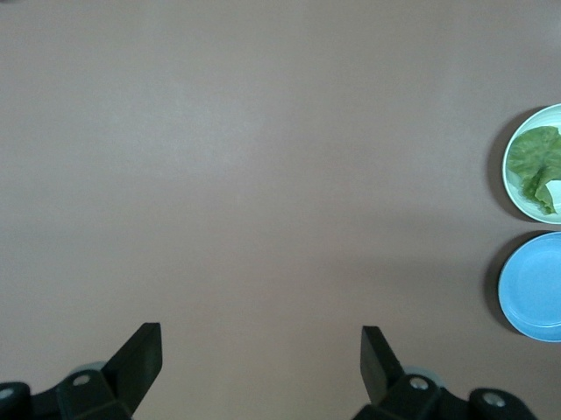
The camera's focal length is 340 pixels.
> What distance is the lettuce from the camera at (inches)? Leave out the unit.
22.4
